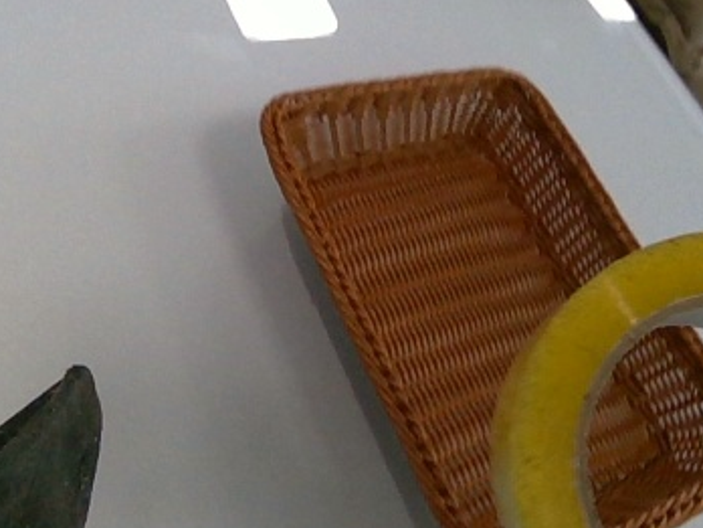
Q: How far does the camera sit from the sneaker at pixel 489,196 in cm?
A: not in this picture
Q: Where in the image do you see the empty brown basket, and how far from the camera (in cm)?
A: 445,213, 60.6 centimeters
Q: Along the viewing direction, how far away is point 366,456 in cm?
A: 49.5 centimeters
